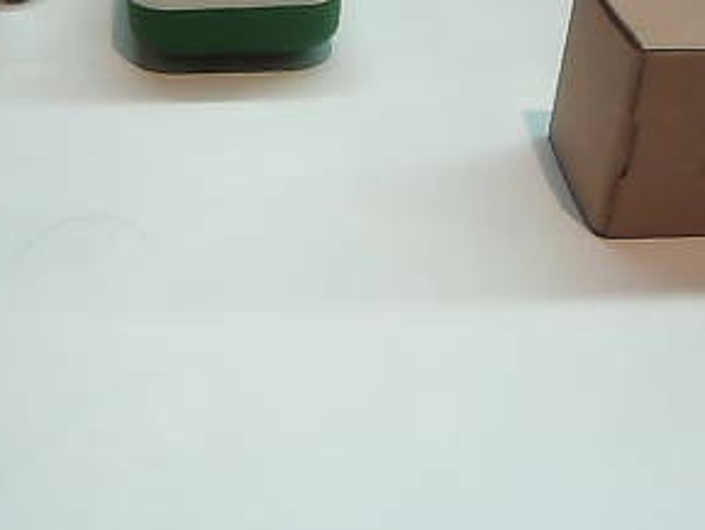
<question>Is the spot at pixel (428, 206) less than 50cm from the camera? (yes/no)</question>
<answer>yes</answer>
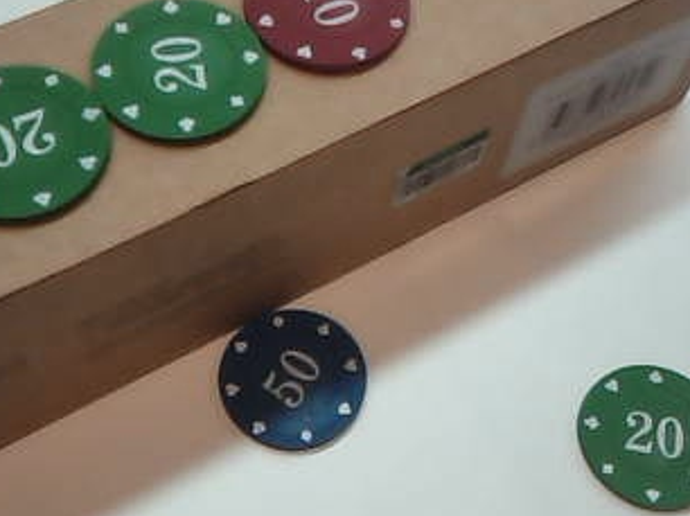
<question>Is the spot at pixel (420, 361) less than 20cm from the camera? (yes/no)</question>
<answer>no</answer>
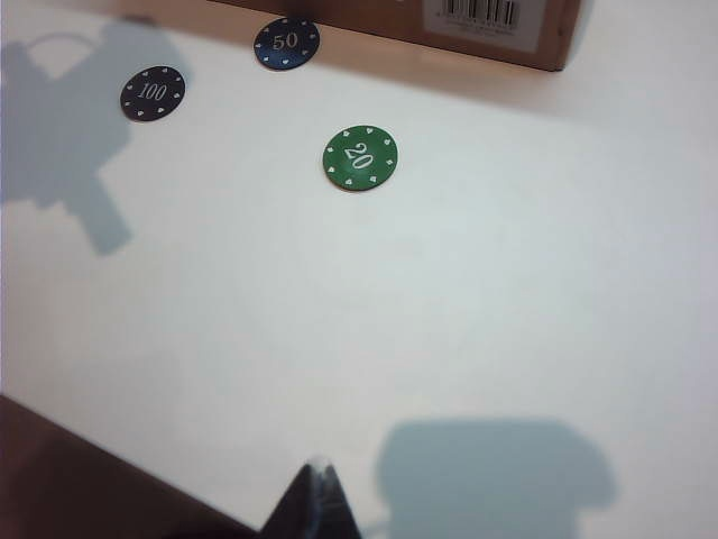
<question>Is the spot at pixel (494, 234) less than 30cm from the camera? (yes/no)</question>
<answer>yes</answer>
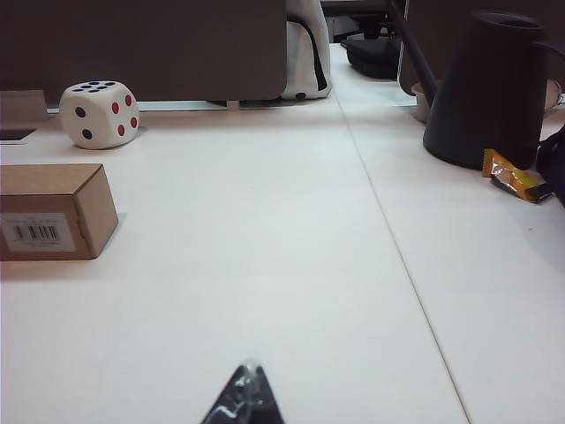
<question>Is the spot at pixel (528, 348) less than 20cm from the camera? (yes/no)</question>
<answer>no</answer>
